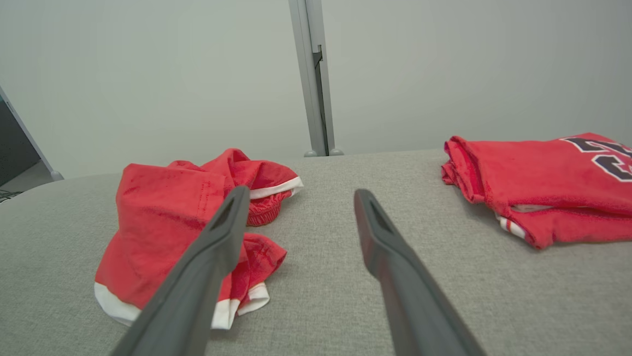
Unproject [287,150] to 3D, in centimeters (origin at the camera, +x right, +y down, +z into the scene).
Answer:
(-8.1, -7.7, 74.4)

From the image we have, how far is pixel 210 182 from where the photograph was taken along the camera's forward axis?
0.725 ft

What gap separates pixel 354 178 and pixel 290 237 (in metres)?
0.132

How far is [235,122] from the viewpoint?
722mm

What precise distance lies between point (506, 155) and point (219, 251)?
32.8cm

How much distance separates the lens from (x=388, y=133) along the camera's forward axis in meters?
0.681

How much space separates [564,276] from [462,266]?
70 millimetres

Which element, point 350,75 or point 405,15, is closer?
point 405,15

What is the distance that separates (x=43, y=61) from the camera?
0.703 meters

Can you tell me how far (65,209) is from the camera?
383mm

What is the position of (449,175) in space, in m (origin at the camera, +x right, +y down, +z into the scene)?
(0.152, -0.003, 0.311)

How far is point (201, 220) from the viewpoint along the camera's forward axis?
7.42 inches

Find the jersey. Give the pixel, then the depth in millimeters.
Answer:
(547,179), 250 millimeters

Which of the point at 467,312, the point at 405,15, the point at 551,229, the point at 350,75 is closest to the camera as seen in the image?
the point at 467,312

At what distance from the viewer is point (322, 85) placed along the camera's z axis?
25.34 inches

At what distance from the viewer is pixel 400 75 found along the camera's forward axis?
607 millimetres

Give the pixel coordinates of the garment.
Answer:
(175, 227)

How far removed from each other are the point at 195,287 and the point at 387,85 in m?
0.636

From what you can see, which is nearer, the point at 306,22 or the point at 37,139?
the point at 306,22
